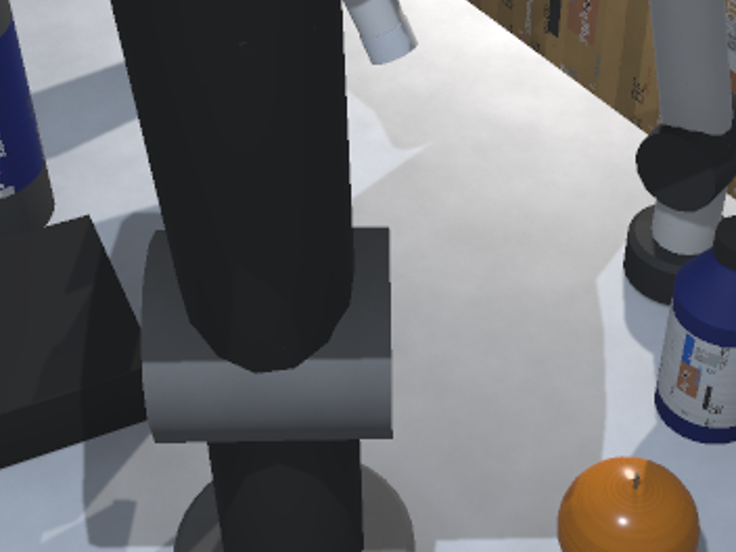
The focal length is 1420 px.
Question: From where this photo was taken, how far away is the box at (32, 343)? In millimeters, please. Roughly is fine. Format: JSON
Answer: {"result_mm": 816}

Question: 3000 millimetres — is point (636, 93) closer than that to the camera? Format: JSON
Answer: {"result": true}

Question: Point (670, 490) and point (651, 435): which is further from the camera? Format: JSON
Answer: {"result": "point (651, 435)"}

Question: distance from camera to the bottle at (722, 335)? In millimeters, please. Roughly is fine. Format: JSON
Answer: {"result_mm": 747}

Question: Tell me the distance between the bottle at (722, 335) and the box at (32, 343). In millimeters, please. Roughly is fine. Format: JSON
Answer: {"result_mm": 384}

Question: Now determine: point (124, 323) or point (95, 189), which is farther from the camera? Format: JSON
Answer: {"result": "point (95, 189)"}

